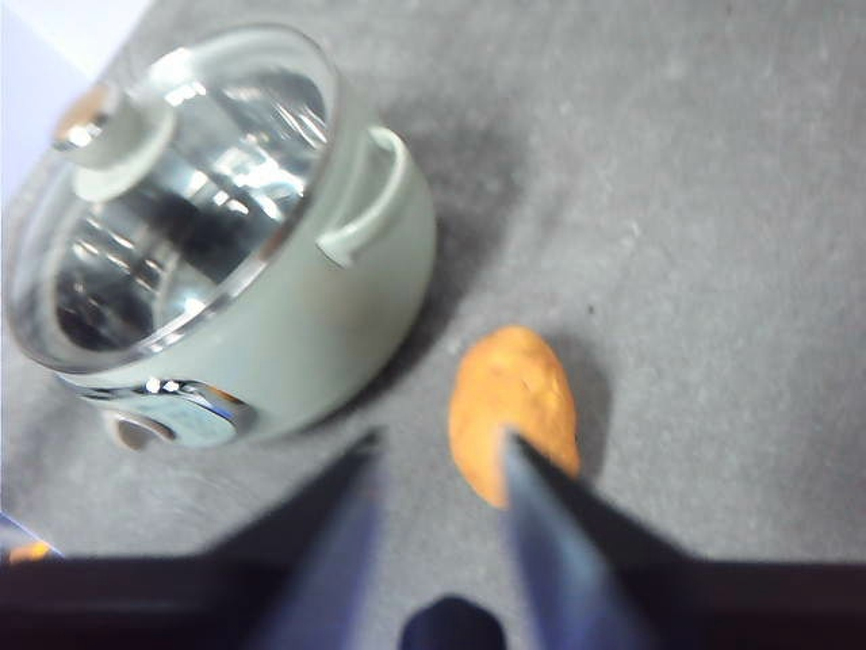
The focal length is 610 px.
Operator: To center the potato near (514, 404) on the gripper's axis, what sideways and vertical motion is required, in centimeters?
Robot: 3.4 centimeters to the right; 6.6 centimeters down
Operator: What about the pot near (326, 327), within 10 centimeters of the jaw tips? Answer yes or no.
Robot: no
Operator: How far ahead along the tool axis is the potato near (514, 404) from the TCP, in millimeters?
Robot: 137 millimeters
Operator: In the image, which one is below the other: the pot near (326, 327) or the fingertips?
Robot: the fingertips
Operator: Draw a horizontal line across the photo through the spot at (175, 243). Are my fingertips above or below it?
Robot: below
